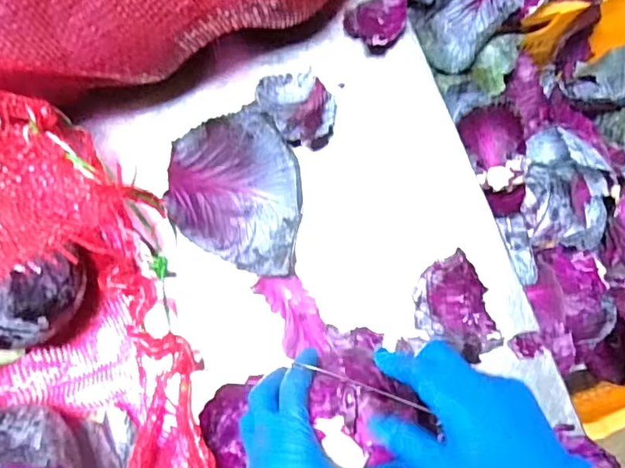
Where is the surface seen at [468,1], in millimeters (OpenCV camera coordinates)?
(223, -332, 758)

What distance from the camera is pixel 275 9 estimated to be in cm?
49.3

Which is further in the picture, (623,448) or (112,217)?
(623,448)

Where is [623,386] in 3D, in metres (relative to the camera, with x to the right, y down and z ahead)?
(0.450, 0.221, 0.761)

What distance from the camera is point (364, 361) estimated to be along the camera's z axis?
42.5 cm

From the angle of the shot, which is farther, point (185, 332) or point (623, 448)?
point (623, 448)

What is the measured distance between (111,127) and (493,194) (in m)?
0.46

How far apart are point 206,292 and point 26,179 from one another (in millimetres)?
199

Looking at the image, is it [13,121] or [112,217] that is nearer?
[13,121]

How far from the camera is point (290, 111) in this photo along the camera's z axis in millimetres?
551

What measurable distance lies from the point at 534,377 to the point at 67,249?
1.357ft

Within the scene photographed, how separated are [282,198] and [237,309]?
12.6 centimetres

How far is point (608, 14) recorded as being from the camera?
0.85 meters

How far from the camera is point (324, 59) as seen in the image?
1.840ft

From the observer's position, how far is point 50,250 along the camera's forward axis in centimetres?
39.6

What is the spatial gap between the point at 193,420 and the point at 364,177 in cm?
28.2

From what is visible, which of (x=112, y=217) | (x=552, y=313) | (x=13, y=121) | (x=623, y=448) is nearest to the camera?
(x=13, y=121)

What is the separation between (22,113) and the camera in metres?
0.43

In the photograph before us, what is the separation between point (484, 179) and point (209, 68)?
1.236ft

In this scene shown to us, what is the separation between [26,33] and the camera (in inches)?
16.63

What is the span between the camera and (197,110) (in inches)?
22.08

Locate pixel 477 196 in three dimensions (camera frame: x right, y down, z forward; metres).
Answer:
(0.166, -0.038, 0.534)

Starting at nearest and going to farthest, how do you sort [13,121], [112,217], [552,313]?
[13,121] → [112,217] → [552,313]
